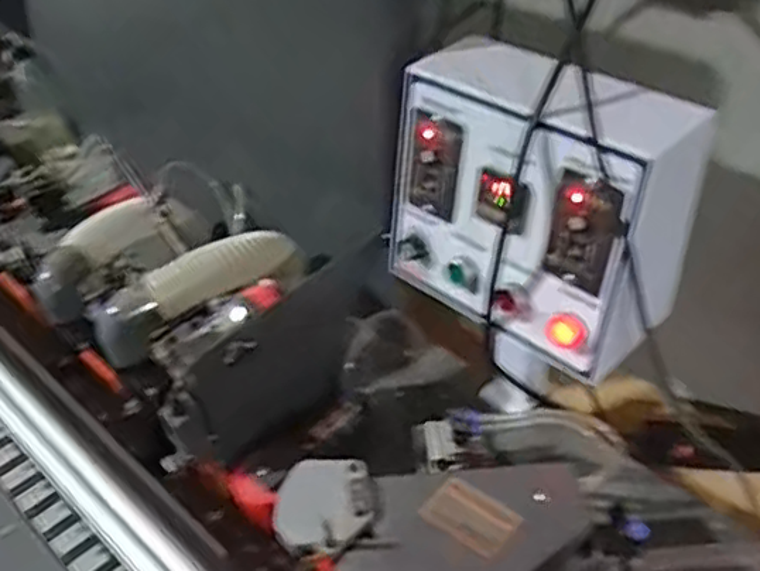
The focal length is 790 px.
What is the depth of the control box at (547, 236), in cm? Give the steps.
Opposite edges: (395, 166), (684, 256)
True span: about 27.1 cm
Span in the image = sqrt((684 - 395)^2 + (256 - 166)^2) = 303 px
Distance from the camera = focal length * true span / span in the image = 790 * 27.1 / 303 = 70.7 cm
